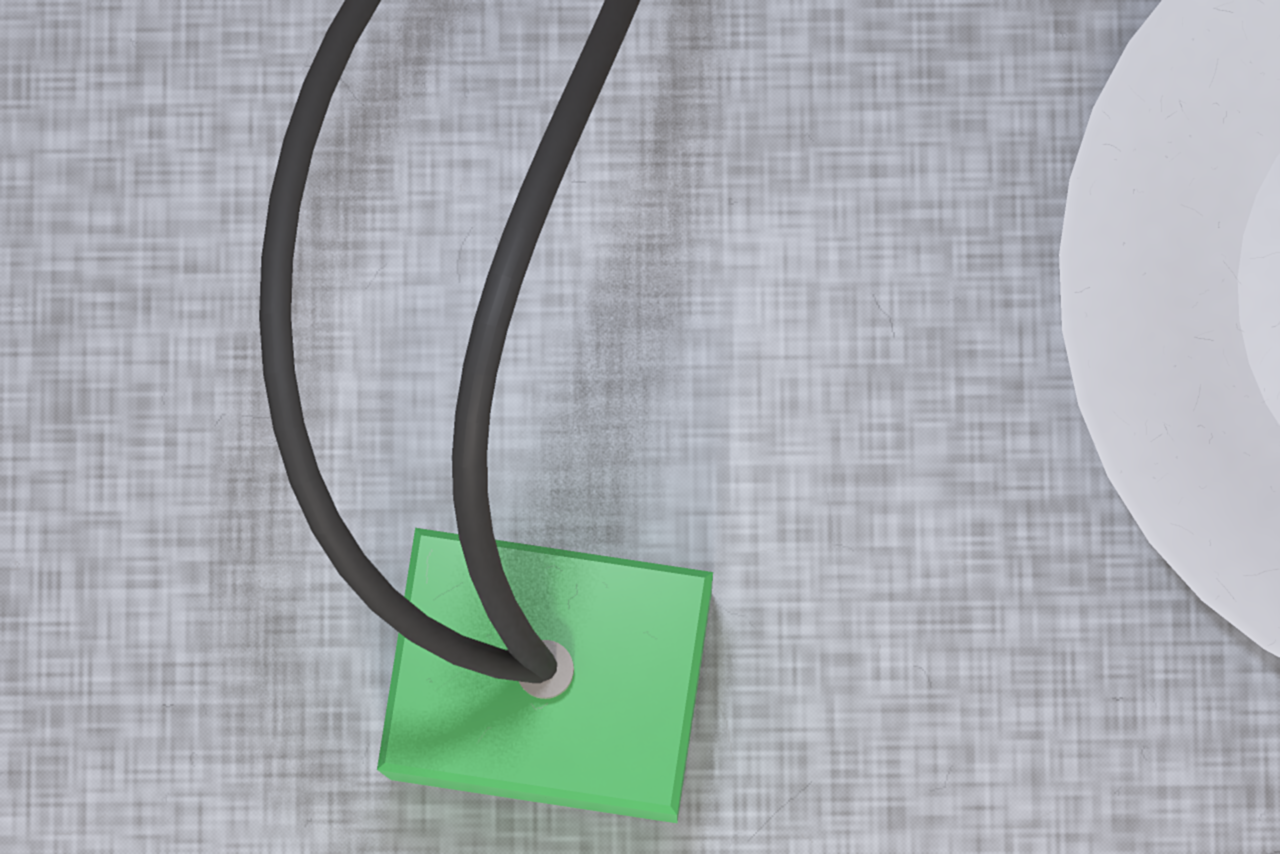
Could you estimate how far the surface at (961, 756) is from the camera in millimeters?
1145 mm

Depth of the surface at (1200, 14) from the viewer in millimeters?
1150 mm

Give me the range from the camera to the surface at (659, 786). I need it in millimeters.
1088 mm

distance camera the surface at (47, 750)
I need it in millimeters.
1148 mm

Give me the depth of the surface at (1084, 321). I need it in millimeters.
1137 mm

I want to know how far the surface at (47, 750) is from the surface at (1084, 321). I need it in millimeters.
302 mm

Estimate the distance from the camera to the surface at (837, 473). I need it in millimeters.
1155 mm

